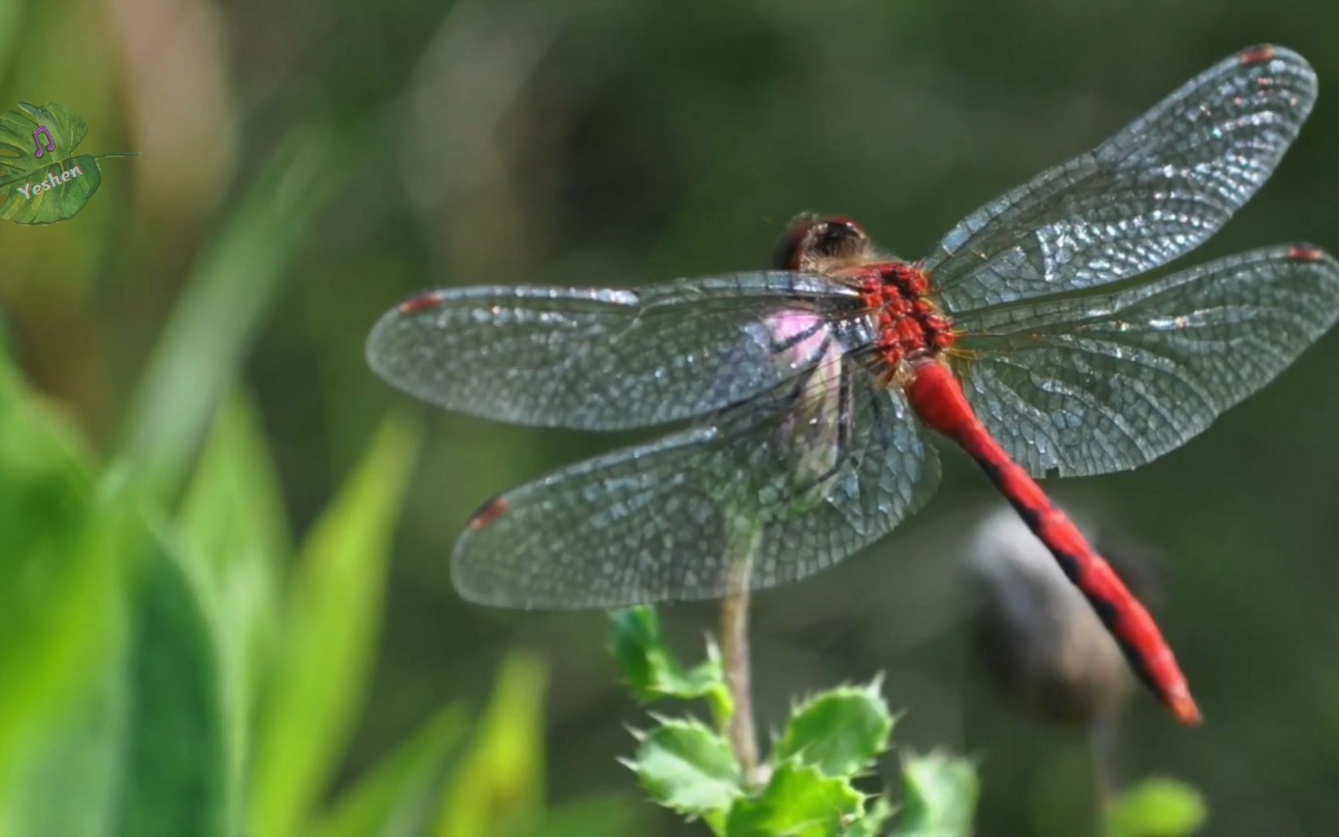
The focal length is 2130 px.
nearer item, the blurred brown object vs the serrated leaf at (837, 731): the serrated leaf
